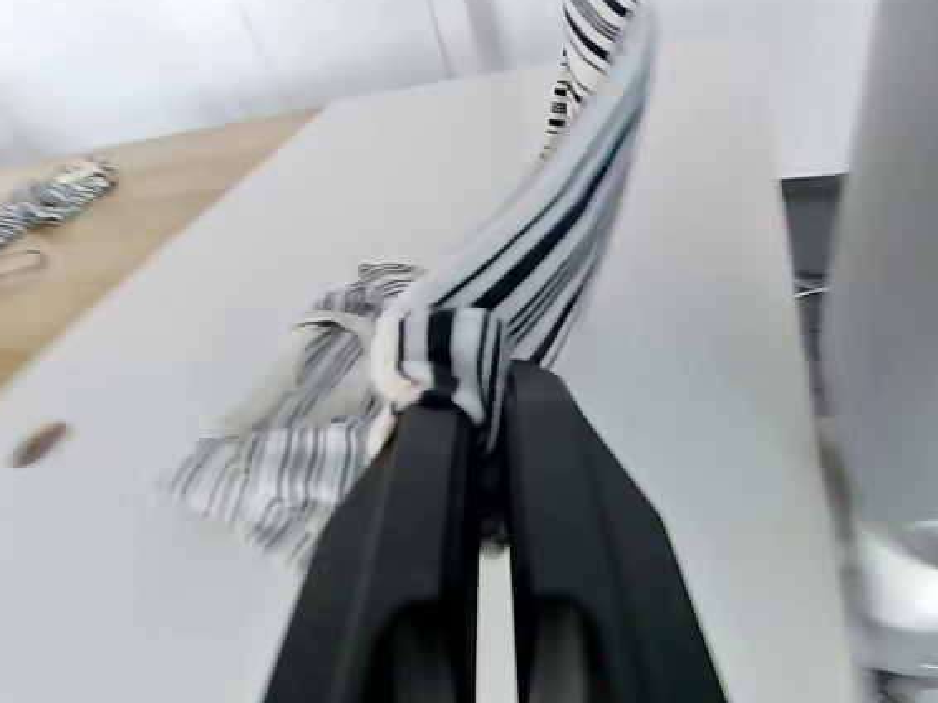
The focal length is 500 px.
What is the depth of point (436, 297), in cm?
9.4
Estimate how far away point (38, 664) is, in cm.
28.0
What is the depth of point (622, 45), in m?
0.16
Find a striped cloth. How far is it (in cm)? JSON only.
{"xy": [410, 335], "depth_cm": 8.4}
